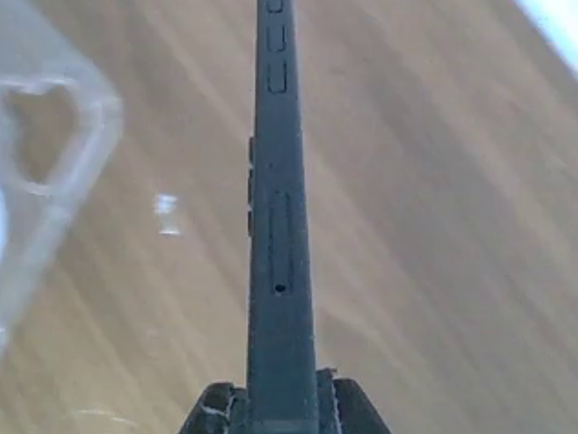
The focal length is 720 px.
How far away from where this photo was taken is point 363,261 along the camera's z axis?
0.326m

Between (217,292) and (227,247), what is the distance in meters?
0.020

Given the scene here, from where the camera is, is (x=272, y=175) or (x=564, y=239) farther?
(x=564, y=239)

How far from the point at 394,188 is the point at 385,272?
0.043 m

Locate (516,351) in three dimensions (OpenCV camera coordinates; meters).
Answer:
(0.106, 0.062, 0.338)

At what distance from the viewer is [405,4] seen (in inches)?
15.43

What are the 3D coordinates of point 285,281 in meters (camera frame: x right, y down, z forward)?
(-0.001, 0.008, 0.091)

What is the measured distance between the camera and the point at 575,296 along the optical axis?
0.360m

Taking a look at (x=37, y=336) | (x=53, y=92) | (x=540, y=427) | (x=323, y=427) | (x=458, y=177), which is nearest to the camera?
(x=323, y=427)

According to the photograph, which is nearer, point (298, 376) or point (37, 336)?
point (298, 376)

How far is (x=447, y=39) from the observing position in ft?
1.289

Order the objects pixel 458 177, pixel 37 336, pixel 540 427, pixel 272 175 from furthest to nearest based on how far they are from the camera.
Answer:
pixel 458 177 > pixel 540 427 > pixel 37 336 > pixel 272 175

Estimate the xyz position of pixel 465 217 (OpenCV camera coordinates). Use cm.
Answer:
(8.7, 0.0, 35.4)

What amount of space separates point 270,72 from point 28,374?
0.601 feet

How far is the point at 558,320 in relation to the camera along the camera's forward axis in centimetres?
35.2

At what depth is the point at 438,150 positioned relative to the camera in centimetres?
36.3

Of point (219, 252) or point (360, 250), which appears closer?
point (219, 252)

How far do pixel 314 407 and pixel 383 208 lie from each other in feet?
0.873

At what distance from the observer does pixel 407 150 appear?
35.7 centimetres

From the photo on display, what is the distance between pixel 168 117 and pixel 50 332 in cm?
10.7

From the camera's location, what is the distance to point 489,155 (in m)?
0.373

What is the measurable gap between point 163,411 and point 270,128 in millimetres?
187

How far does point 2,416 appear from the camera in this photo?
25.5 cm
